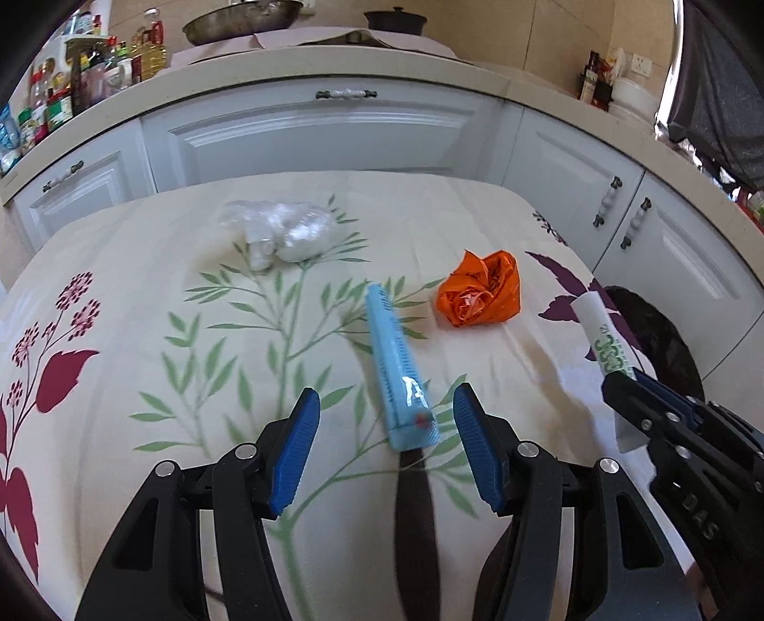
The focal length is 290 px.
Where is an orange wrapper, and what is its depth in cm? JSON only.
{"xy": [479, 289], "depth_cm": 15.3}
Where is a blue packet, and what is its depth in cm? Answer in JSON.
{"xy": [398, 373], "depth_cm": 13.6}
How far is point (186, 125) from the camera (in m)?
0.342
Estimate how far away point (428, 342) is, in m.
0.162
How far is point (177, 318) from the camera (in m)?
0.152
